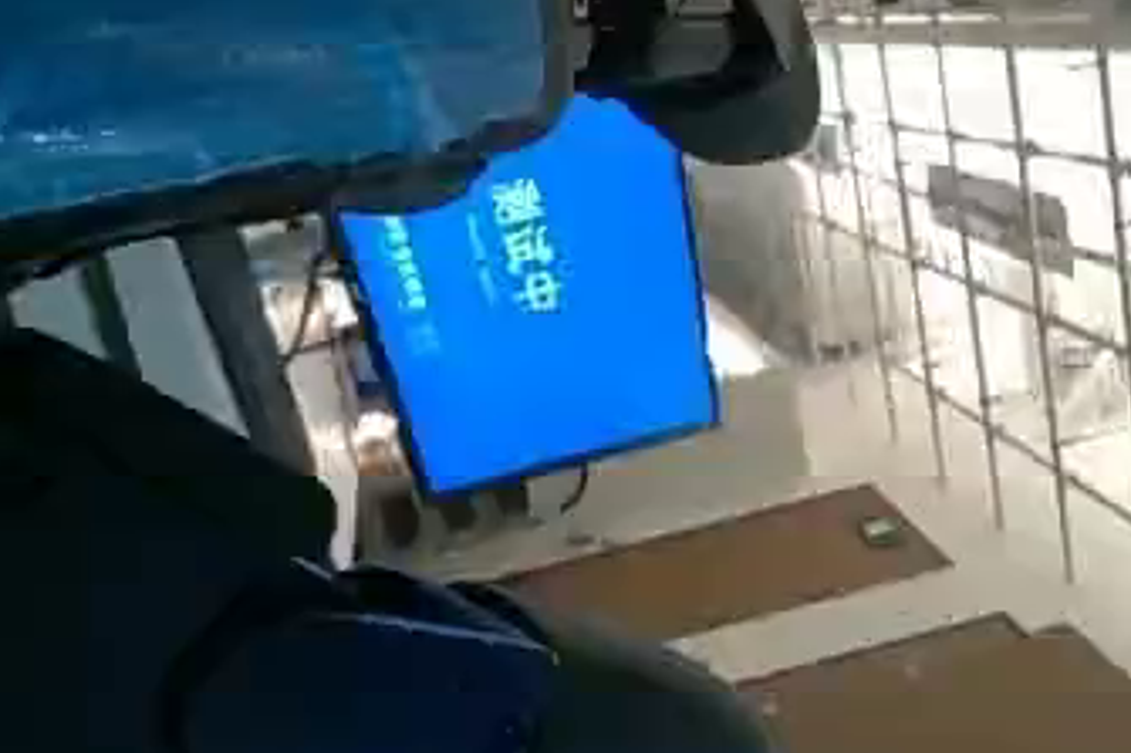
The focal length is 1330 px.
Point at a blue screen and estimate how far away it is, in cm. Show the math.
Position in the image: (524, 308)
Endpoints: (367, 340), (692, 250)
Size in the image = √((692 - 367)² + (340 - 250)²) = 337 px
Physical size ≈ 34.0 cm
Depth = focal length · physical size / size in the image = 1330 · 34.0 / 337 = 134.2 cm
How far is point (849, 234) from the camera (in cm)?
521.5
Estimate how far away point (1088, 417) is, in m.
4.23
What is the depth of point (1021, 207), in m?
4.28
